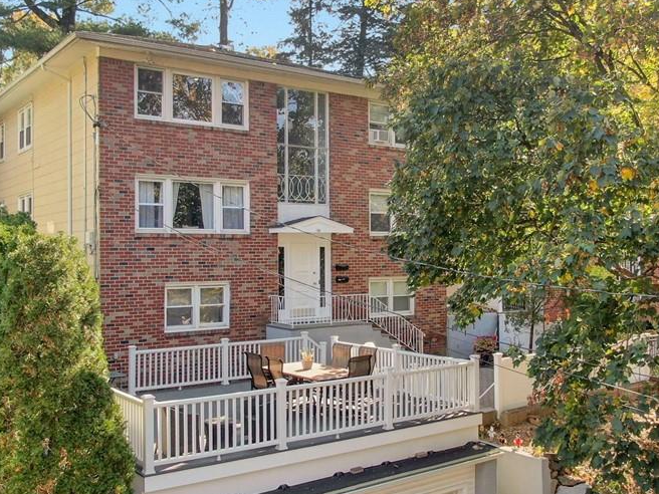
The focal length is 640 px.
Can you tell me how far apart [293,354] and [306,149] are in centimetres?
608

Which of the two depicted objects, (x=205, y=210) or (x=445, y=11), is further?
(x=205, y=210)

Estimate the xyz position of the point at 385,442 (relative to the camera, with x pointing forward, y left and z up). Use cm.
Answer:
(958, -85, -294)

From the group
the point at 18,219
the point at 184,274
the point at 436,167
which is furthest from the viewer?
the point at 184,274

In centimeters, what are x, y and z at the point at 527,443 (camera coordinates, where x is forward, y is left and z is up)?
(1291, -410, -406)

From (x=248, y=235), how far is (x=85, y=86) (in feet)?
16.5

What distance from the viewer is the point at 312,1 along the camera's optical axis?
109 feet

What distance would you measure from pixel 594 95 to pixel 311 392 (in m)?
5.83

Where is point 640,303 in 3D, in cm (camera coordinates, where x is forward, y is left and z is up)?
(816, -410, -75)

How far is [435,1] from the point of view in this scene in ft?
39.9

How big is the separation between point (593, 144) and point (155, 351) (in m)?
8.82

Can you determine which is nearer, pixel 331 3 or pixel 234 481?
pixel 234 481

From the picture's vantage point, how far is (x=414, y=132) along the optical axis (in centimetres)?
1088

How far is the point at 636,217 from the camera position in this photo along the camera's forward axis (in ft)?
25.0

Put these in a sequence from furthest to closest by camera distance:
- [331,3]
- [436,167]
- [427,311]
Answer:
1. [331,3]
2. [427,311]
3. [436,167]

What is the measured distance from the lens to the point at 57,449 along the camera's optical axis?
22.7 ft

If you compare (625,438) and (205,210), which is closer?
(625,438)

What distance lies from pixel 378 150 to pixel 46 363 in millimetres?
13188

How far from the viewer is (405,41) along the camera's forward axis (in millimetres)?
13138

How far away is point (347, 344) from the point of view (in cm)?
1241

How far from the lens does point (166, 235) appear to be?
50.4 ft

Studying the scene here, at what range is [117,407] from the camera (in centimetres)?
743

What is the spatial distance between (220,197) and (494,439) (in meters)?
8.60
